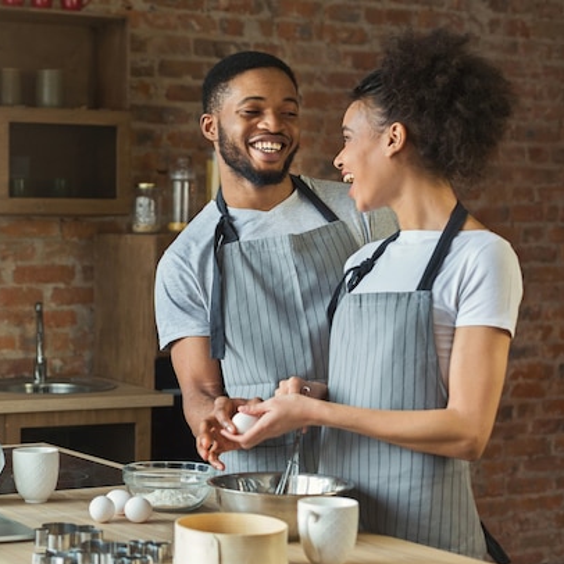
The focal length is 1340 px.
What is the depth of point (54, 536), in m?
2.17
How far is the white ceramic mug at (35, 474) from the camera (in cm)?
260.7
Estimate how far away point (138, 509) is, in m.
2.41
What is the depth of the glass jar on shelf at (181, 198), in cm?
525.4
